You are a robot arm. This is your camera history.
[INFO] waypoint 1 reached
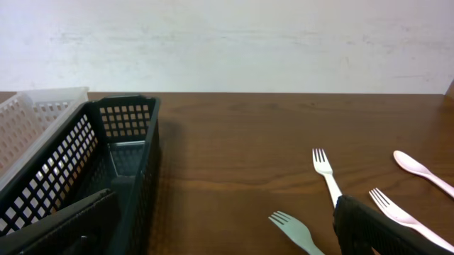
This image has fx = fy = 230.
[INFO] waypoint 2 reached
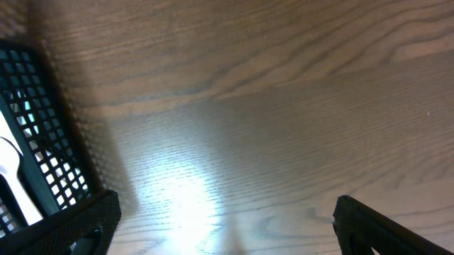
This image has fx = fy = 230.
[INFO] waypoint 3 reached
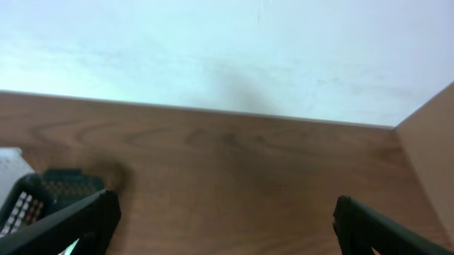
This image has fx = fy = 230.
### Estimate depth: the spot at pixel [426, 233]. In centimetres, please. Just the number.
46

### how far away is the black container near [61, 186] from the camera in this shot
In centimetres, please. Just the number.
38

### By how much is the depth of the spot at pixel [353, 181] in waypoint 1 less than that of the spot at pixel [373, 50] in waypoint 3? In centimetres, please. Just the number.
11

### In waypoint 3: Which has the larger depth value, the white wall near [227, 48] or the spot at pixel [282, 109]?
spot at pixel [282, 109]

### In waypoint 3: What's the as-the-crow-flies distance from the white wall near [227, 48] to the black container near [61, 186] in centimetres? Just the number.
38

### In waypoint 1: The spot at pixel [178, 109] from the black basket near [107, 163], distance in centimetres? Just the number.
21

